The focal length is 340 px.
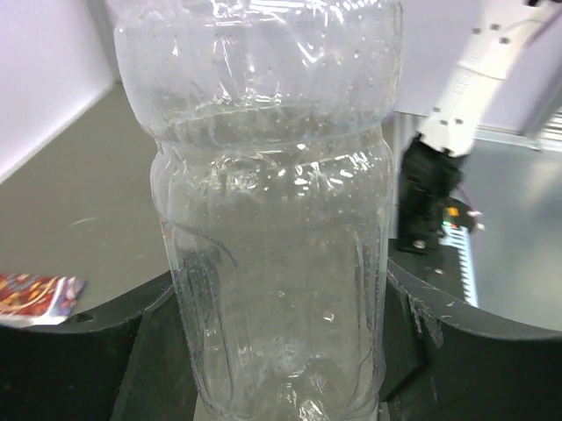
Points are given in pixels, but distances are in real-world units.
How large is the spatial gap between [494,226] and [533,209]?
101 mm

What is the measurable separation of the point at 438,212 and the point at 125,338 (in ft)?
1.855

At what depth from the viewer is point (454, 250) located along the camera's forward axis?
1.796 feet

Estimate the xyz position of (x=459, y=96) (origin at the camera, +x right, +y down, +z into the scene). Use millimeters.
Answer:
(222, -146, 433)

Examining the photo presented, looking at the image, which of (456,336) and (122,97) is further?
(122,97)

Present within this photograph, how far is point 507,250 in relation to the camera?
557 mm

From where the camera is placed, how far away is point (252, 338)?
92mm

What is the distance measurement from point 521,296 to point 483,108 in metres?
0.282

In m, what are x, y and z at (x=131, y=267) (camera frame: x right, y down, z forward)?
(-0.233, 0.086, 0.516)

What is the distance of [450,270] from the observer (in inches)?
20.46

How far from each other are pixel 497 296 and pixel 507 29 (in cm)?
35.6

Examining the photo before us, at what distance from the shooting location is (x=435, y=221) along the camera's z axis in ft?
1.839

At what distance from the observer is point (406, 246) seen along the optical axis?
54.9 cm

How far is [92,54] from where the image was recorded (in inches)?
32.53

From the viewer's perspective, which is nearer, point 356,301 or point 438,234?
point 356,301

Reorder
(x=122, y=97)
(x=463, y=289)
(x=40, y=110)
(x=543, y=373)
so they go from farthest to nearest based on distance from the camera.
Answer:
(x=122, y=97) > (x=40, y=110) > (x=463, y=289) > (x=543, y=373)

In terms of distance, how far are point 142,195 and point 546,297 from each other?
2.208 ft

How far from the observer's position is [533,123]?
74.9cm

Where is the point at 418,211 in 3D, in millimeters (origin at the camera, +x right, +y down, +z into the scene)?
(217, 1, 558)

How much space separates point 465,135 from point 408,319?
44.5cm

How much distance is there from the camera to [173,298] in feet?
0.294

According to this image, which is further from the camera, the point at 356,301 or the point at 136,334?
the point at 356,301

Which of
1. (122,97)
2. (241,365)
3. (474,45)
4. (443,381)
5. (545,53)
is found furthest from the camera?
(122,97)
